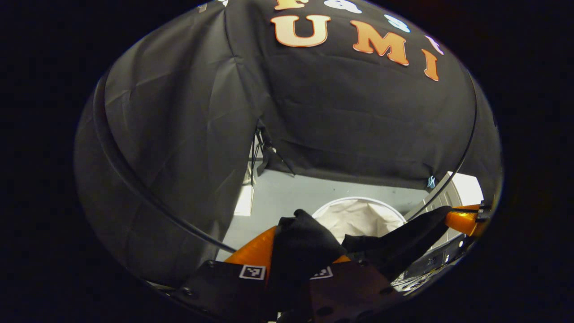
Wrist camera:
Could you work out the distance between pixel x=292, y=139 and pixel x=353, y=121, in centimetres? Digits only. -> 42.4
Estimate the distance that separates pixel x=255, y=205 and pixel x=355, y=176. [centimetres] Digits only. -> 76.4
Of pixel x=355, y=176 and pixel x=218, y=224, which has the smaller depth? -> pixel x=218, y=224
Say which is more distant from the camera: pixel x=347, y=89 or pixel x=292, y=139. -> pixel x=292, y=139
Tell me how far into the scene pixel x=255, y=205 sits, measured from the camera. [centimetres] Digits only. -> 91.9
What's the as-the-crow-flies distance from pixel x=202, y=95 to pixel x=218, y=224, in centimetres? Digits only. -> 83.5
